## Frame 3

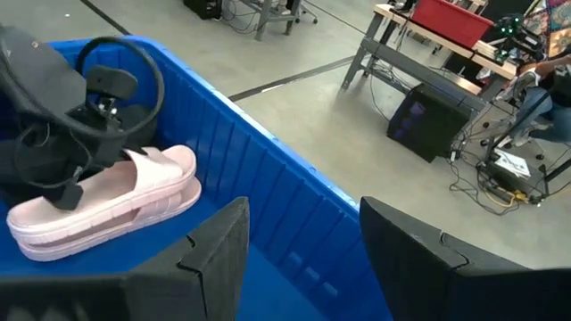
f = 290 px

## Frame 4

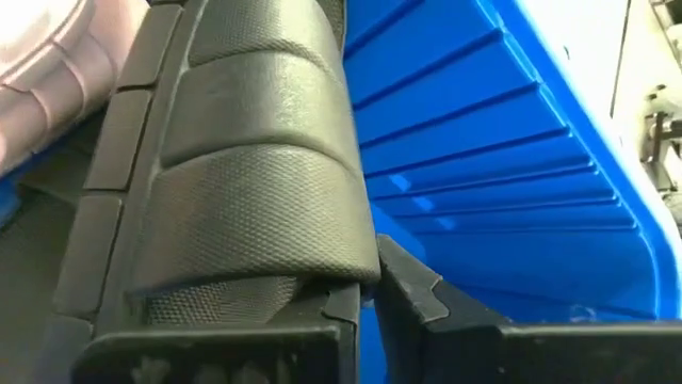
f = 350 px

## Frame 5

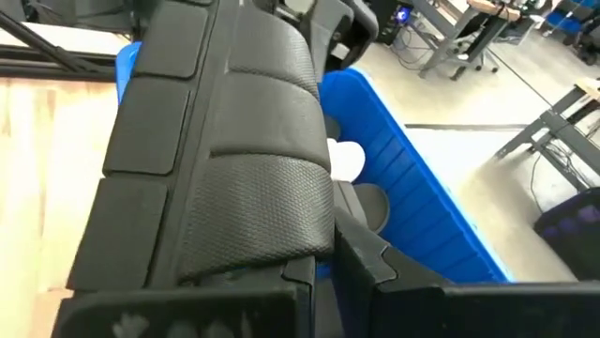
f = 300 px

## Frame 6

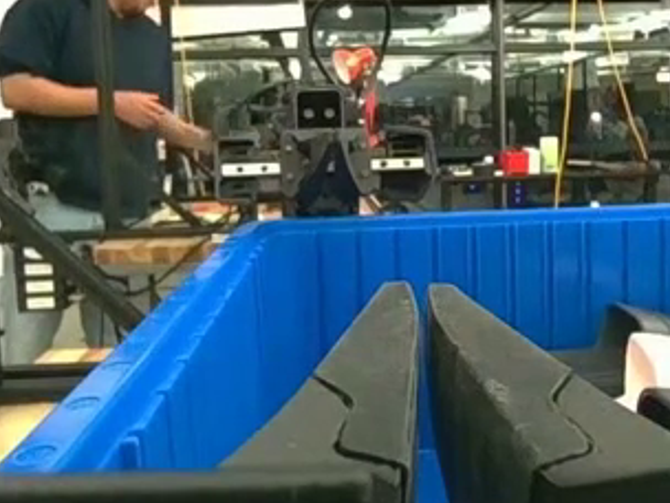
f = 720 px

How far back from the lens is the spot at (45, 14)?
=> 2.18m
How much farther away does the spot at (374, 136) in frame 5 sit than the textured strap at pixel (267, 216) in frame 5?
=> 0.52m
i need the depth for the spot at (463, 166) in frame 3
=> 2.68m
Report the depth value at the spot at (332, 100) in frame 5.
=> 0.65m
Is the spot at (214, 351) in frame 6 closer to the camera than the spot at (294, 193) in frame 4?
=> No
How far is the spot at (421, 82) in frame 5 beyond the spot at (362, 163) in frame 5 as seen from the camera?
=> 2.77m
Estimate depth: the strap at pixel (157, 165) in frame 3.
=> 0.42m
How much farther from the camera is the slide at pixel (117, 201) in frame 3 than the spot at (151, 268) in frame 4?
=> 0.31m
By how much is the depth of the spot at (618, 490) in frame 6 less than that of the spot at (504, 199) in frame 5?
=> 2.40m
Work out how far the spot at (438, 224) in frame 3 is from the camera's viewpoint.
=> 2.02m
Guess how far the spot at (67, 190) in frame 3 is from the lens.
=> 0.36m
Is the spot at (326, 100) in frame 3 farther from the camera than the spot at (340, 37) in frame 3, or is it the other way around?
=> The spot at (340, 37) in frame 3
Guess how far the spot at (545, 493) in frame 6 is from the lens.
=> 0.06m
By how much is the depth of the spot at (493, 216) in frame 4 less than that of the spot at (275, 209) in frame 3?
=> 0.16m
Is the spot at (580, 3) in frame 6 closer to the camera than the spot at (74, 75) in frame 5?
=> No
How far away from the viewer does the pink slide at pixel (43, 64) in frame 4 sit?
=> 0.14m
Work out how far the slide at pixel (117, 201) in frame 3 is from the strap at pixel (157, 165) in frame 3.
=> 0.07m
